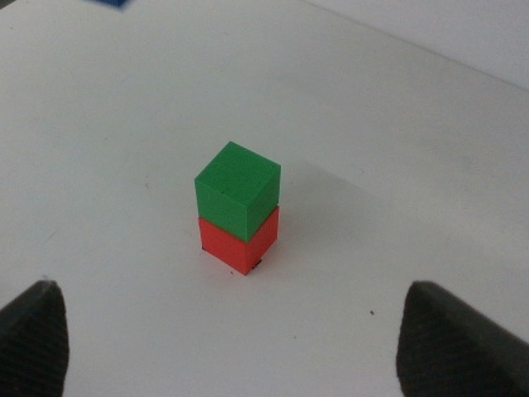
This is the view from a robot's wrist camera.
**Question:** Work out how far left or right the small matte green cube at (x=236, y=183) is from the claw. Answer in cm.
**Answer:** right by 1.8 centimeters

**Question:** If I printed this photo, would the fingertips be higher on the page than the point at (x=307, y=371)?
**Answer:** yes

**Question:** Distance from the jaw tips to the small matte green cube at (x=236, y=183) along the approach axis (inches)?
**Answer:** 11.7 inches

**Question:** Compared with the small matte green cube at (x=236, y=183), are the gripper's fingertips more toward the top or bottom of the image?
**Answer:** bottom

